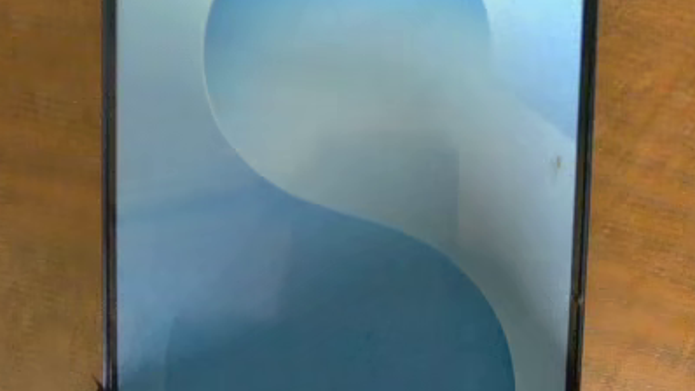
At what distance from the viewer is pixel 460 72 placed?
8.3 cm

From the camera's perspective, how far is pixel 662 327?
9.8 centimetres

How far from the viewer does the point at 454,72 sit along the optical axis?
0.083 metres

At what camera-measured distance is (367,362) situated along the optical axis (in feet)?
0.268

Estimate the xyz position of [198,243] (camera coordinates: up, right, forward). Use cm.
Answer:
(-0.7, -2.2, 8.2)

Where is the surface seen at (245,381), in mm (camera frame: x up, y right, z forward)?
(-27, -15, 81)

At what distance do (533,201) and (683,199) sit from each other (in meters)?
0.034

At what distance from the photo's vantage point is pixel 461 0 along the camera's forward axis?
0.274 ft

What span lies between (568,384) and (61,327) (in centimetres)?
8.6

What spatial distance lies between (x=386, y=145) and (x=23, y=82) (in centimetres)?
6.6

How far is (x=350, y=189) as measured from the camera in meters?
0.082

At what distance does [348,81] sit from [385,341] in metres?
0.038

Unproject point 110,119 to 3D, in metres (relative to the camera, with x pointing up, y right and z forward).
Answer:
(0.011, -0.035, 0.084)

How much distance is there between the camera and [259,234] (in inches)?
3.22

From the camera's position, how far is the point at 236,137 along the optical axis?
0.270ft

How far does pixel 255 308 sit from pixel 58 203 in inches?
1.74

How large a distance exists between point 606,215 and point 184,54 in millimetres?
74

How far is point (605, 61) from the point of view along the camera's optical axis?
0.099 m
